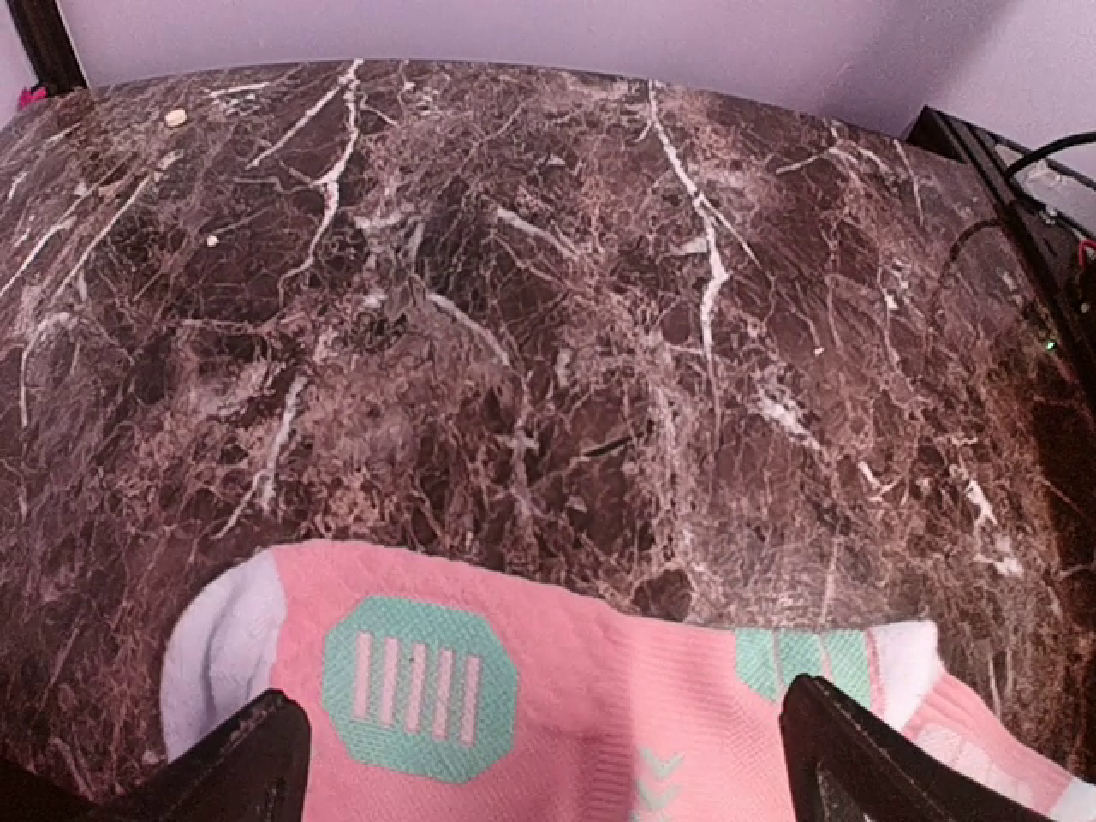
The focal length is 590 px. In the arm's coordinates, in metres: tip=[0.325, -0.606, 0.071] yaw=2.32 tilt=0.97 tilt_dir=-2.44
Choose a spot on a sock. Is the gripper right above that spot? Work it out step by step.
Sock: pixel (466, 692)
Going straight down, the gripper lands at: (534, 728)
Offset right in the picture ~ -0.017 m
Offset up in the picture ~ 0.009 m
Picture right, in the arm's axes = (cos(yaw), sin(yaw)) = (cos(2.32), sin(2.32)) = (-0.681, 0.732)
Picture up, in the arm's axes = (-sin(yaw), cos(yaw)) = (-0.732, -0.681)
Move = offset right * picture right + offset up * picture up = -0.017 * (-0.681, 0.732) + 0.009 * (-0.732, -0.681) = (0.005, -0.019) m
Target = tip + move = (0.325, -0.606) + (0.005, -0.019) = (0.330, -0.625) m
Distance to move = sqrt(0.005**2 + (-0.019)**2) = 0.01965 m
Lined up (within 0.02 m)? 0.01965 < 0.02, so yes
